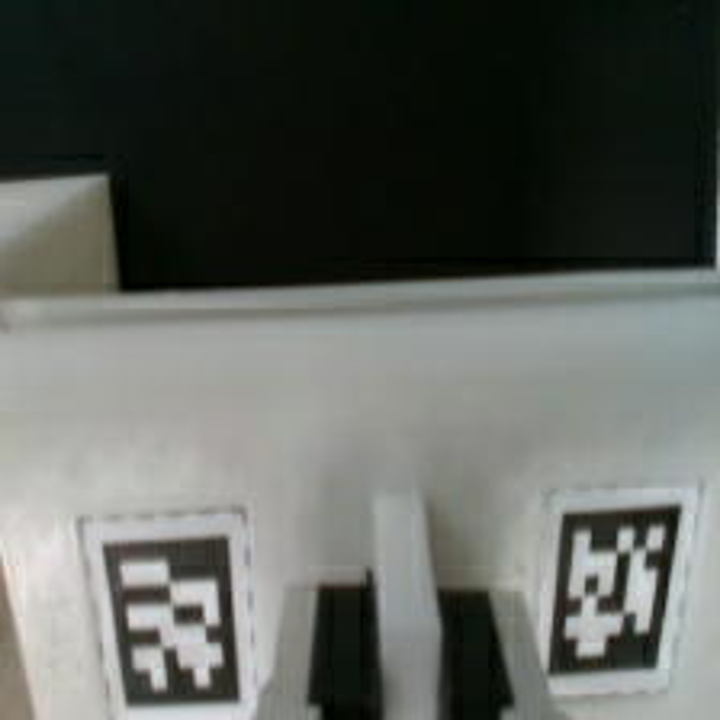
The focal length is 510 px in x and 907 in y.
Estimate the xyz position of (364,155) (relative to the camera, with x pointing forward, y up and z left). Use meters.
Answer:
(0.141, 0.031, 0.000)

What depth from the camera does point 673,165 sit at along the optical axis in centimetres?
14.4

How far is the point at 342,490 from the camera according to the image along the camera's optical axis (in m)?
0.110

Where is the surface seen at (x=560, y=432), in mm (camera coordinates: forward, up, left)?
(109, -9, -42)

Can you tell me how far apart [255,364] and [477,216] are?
72 millimetres

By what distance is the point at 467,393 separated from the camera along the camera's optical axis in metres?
0.106

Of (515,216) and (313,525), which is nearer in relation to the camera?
(313,525)

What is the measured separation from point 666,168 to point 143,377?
14.1 cm

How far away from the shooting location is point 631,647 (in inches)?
4.77

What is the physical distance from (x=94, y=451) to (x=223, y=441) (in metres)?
0.027

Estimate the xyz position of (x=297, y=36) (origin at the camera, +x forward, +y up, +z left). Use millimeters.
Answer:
(134, 47, 18)

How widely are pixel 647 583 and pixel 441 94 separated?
0.085 metres

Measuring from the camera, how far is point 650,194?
14.5 cm

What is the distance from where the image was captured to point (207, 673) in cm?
11.9

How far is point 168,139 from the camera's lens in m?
0.138

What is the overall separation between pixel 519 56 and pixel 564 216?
0.029 m

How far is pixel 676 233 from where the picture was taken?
0.148 meters

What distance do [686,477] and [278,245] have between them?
0.348ft

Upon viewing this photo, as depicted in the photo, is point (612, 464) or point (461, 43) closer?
point (612, 464)

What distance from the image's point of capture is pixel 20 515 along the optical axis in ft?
0.358

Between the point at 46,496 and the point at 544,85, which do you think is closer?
the point at 46,496
